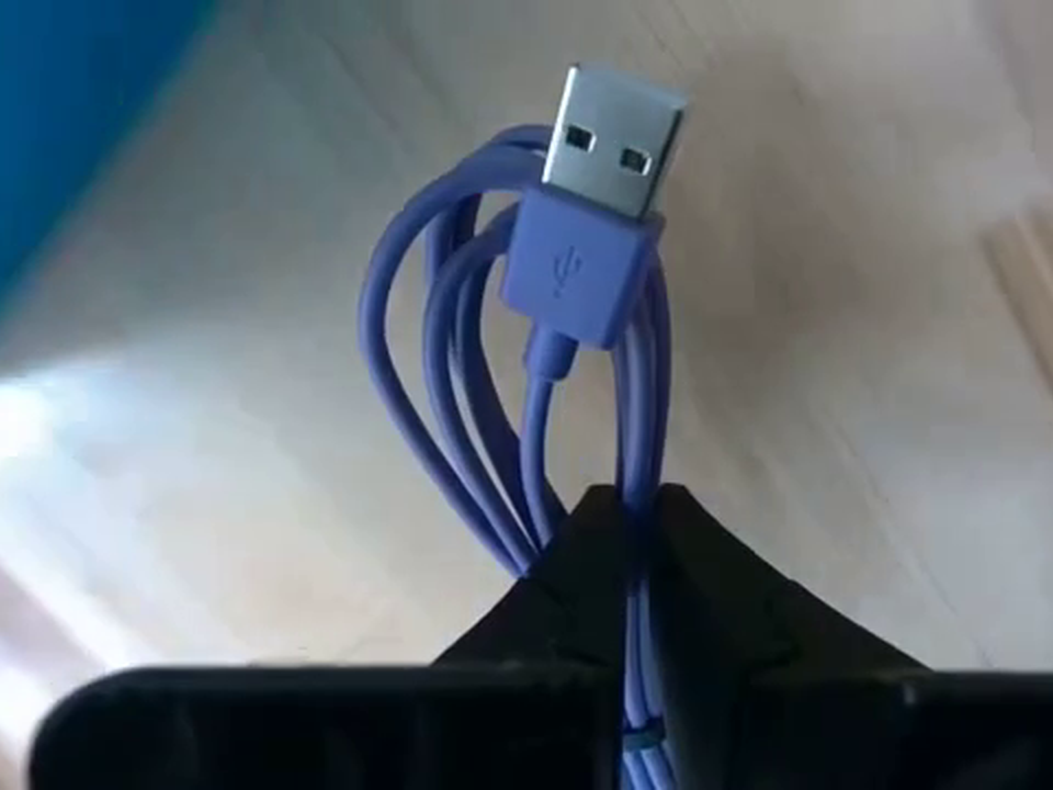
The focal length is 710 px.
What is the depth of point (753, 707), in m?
0.060
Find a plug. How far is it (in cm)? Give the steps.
Pixel: (613, 137)
Opposite edges: (518, 210), (656, 242)
Apparent span = √((656 − 518)² + (242 − 210)²) = 142 px
Physical span ≈ 1.6 cm
Depth = focal length × physical span ÷ apparent span = 710 × 1.6 ÷ 142 = 8.0 cm
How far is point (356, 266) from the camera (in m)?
0.123
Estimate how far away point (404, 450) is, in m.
0.136
